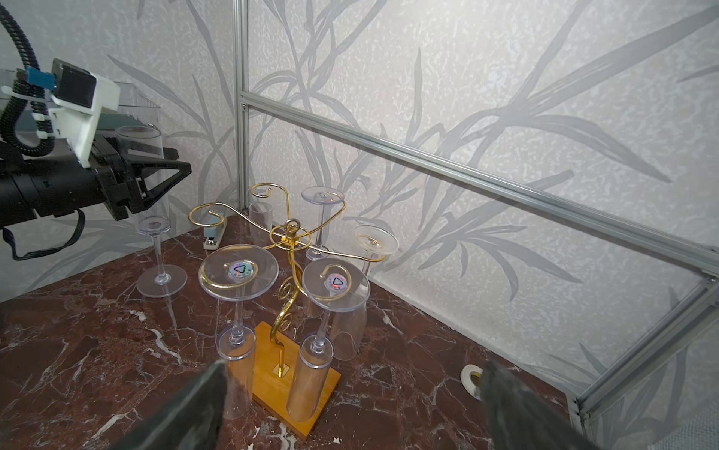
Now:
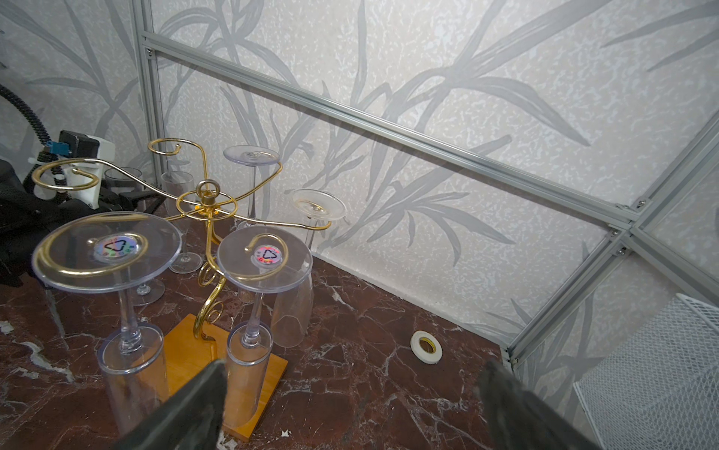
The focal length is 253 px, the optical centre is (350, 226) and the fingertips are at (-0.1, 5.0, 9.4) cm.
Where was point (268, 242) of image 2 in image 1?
[336, 271]
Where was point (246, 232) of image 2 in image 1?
[321, 262]
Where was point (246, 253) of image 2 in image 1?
[321, 279]
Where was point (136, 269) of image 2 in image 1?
[248, 286]
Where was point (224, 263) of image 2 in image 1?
[307, 286]
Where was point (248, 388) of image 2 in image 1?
[309, 392]
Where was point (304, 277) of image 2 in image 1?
[365, 302]
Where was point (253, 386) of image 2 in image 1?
[314, 391]
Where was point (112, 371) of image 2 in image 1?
[224, 356]
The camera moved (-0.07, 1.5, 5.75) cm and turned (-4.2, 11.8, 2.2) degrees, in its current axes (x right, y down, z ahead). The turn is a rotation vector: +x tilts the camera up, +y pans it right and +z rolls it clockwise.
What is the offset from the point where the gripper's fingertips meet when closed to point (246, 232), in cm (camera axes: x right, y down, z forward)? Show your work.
Same point in image 1: (321, 262)
Lens distortion: small
Corrected for the turn = (321, 262) rotated by (4.2, -11.8, -2.2) degrees = (268, 247)
Parallax in x = 268 - 246 = 22 px
Pixels from centre = 268 - 350 = -82 px
Depth = (focal length * move right - pixels from centre * move ahead) / parallax = (253 * (-0.07) - (-82) * 5.75) / 22 = (-17.71 - (-471.5)) / 22 = 453.79 / 22 = 20.6 cm
Right of the camera = (x - centre x) * depth / focal length = (246 - 350) * 20.6 / 253 = -8.5 cm
Down from the camera = (y - centre y) * depth / focal length = (232 - 226) * 20.6 / 253 = 0.5 cm
Offset = (right, down, depth) - fingertips = (-8.5, 0.5, 20.6) - (-0.1, 5.0, 9.4) = (-8.4, -4.5, 11.2) cm
Between the fingers? no
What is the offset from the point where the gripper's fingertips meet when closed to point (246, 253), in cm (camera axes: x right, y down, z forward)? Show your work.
Same point in image 1: (321, 279)
Lens distortion: small
Corrected for the turn = (321, 279) rotated by (4.2, -11.8, -2.2) degrees = (269, 264)
Parallax in x = 269 - 246 = 23 px
Pixels from centre = 269 - 350 = -81 px
Depth = (focal length * move right - pixels from centre * move ahead) / parallax = (253 * (-0.07) - (-81) * 5.75) / 23 = (-17.71 - (-465.75)) / 23 = 448.04 / 23 = 19.5 cm
Right of the camera: about -8.0 cm
Down from the camera: about 1.9 cm
Offset = (right, down, depth) - fingertips = (-8.0, 1.9, 19.5) - (-0.1, 5.0, 9.4) = (-7.9, -3.1, 10.1) cm
Between the fingers? no
